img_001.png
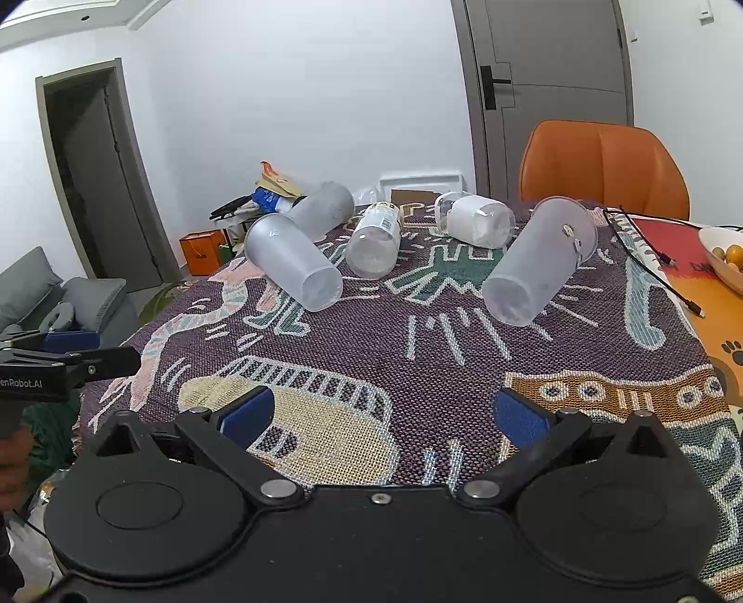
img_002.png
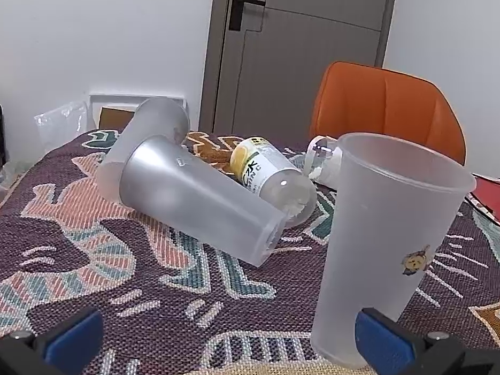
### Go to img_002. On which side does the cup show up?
Left

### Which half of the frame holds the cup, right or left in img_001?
Right

